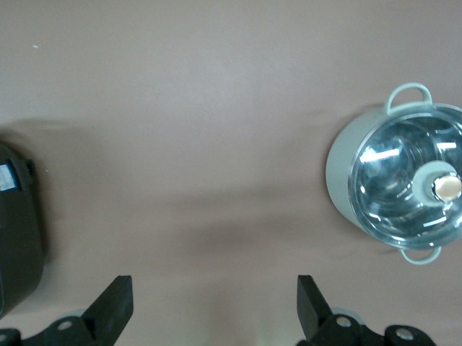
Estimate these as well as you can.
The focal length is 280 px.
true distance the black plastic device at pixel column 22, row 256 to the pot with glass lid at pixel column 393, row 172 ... 29 inches
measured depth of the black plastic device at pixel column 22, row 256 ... 20 inches
